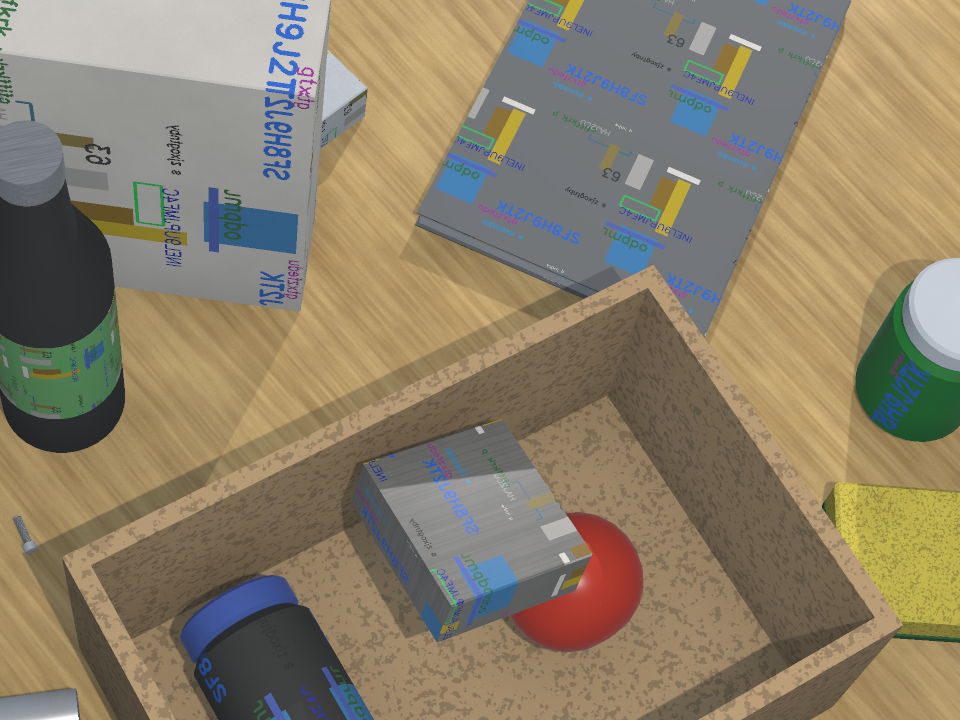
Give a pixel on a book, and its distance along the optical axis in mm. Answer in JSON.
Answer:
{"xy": [632, 139], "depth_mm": 1141}

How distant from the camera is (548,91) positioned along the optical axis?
1.15 meters

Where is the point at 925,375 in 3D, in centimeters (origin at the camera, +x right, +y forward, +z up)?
(21.5, 102.9, -0.7)

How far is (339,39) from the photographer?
1.17 m

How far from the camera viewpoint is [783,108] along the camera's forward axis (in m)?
1.16

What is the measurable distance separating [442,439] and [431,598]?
0.262 feet

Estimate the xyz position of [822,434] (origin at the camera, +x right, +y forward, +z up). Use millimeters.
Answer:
(175, 1091, -38)

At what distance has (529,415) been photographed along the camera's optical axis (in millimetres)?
1043

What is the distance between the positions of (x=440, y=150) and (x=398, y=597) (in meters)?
0.26

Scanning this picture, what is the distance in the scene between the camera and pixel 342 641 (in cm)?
101.2

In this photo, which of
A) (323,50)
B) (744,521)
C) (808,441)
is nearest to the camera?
(323,50)

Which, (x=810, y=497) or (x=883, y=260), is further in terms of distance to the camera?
(x=883, y=260)

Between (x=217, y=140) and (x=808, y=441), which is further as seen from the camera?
(x=808, y=441)

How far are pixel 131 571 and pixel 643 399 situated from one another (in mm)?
270

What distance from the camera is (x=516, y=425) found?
41.13 inches

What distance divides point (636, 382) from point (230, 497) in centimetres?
22.9

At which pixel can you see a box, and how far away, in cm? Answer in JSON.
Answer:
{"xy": [470, 528], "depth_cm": 93.7}

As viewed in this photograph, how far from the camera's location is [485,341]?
1.09 meters

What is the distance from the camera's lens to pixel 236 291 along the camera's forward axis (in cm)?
107.6
